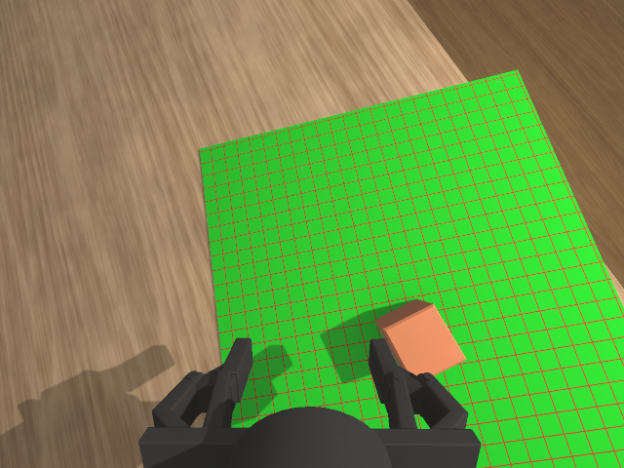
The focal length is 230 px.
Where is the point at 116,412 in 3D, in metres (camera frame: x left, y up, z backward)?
(0.182, -0.166, -0.217)

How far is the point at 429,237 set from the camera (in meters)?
0.21

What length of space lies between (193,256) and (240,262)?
2.01 inches

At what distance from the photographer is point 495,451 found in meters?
0.18

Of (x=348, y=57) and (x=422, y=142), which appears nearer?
(x=422, y=142)

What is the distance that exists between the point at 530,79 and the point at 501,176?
1570 mm

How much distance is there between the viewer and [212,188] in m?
0.25

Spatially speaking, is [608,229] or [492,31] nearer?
[608,229]

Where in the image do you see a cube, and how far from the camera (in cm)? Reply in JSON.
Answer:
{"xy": [420, 338], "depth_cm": 16.2}

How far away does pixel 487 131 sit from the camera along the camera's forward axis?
0.23 meters

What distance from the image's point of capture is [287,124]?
253 mm

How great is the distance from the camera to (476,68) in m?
1.25

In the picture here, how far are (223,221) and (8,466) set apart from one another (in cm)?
30.3

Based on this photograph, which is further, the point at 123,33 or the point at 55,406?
the point at 123,33

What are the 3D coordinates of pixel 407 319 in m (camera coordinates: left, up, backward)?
(-0.067, -0.060, -0.166)

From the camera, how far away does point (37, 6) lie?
33.2cm

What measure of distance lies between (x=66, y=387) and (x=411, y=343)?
12.70 inches

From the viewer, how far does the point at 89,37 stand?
30.9 cm
